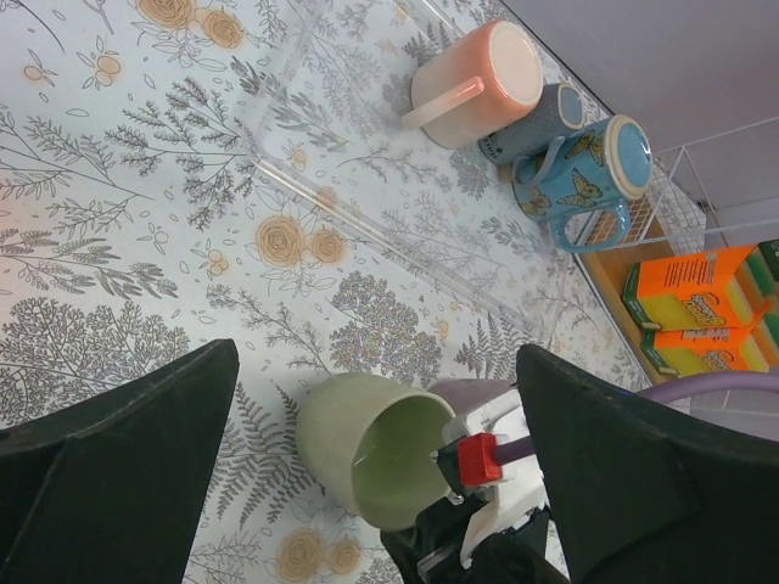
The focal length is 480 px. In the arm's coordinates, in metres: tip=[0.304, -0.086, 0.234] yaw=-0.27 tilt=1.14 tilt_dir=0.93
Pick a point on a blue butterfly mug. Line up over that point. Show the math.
Blue butterfly mug: at (597, 169)
Spot straight below the gripper: (182, 357)
Offset right in the image: about 0.335 m
Offset up in the image: about 0.177 m
Image right, in the arm's axes = (cos(yaw), sin(yaw)) = (cos(-0.27), sin(-0.27)) = (0.964, -0.267)
Image up, in the arm's axes = (-sin(yaw), cos(yaw)) = (0.267, 0.964)
Move = offset right * image right + offset up * image up = 0.335 * (0.964, -0.267) + 0.177 * (0.267, 0.964) = (0.370, 0.081) m
Goal = tip + move = (0.304, -0.086) + (0.370, 0.081) = (0.674, -0.005) m
Distance to move = sqrt(0.370^2 + 0.081^2) = 0.379 m
Already lined up (within 0.02 m)? 0.379 >= 0.02, so no
